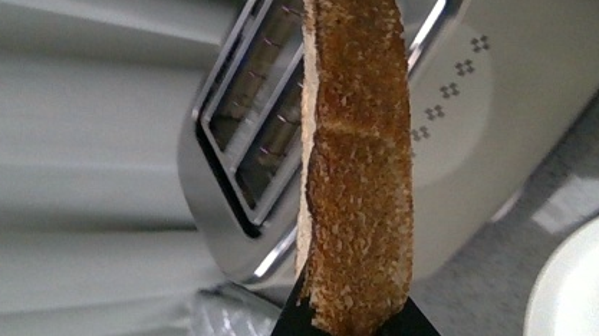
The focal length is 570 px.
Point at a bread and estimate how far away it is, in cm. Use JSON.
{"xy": [355, 229], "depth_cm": 7.9}
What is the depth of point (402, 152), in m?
0.08
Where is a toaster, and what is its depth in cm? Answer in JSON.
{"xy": [509, 36], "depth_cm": 27.8}
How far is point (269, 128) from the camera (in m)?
0.34
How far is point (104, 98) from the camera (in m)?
0.44
